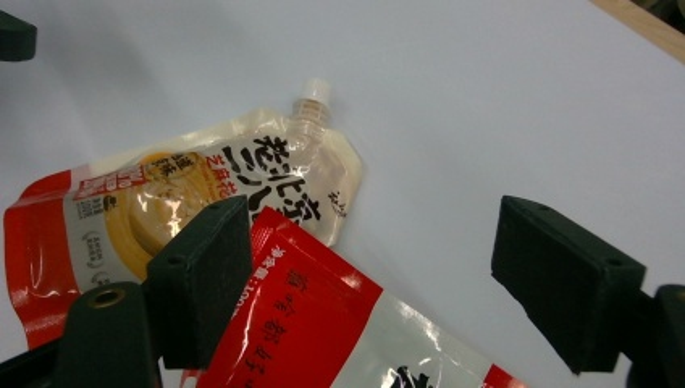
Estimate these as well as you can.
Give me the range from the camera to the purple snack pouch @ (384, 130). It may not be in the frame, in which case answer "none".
none
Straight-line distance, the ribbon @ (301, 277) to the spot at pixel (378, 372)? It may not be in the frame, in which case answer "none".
none
